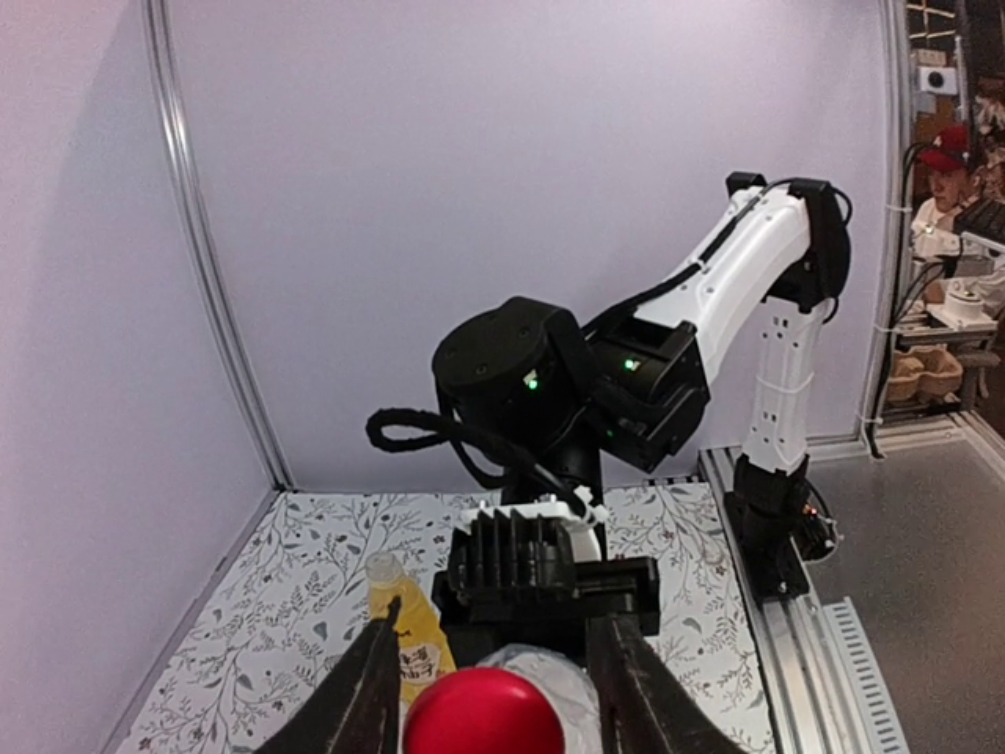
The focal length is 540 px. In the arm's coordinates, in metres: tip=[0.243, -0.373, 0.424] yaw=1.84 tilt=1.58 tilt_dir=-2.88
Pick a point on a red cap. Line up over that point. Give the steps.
Red cap: at (482, 710)
Where the gripper would land: below the picture
Error right in the picture ≈ -0.006 m
Error up in the picture ≈ -0.007 m, ignoring height (the point only appears above the landing spot because of the viewpoint)
Picture right, in the arm's axes = (cos(yaw), sin(yaw)) = (cos(1.84), sin(1.84)) = (-0.266, 0.964)
Picture up, in the arm's axes = (-sin(yaw), cos(yaw)) = (-0.964, -0.266)
Move = error right × picture right + error up × picture up = -0.006 × (-0.266, 0.964) + (-0.007) × (-0.964, -0.266) = (0.008, -0.004) m
Target = tip + move = (0.243, -0.373) + (0.008, -0.004) = (0.251, -0.377) m
Length of the move = √(0.008² + (-0.004)²) = 0.009 m
Lined up before moving (within 0.02 m)? 0.009 < 0.02, so yes
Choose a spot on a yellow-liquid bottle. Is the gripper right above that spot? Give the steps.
Yellow-liquid bottle: at (424, 647)
Where the gripper would land: below the picture
Error right in the picture ≈ -0.102 m
Error up in the picture ≈ 0.213 m
Picture right, in the arm's axes = (cos(yaw), sin(yaw)) = (cos(1.84), sin(1.84)) = (-0.266, 0.964)
Picture up, in the arm's axes = (-sin(yaw), cos(yaw)) = (-0.964, -0.266)
Move = error right × picture right + error up × picture up = -0.102 × (-0.266, 0.964) + 0.213 × (-0.964, -0.266) = (-0.178, -0.155) m
Target = tip + move = (0.243, -0.373) + (-0.178, -0.155) = (0.065, -0.528) m
Length of the move = √((-0.178)² + (-0.155)²) = 0.236 m
Lined up (within 0.02 m)? 0.236 ≥ 0.02, so no
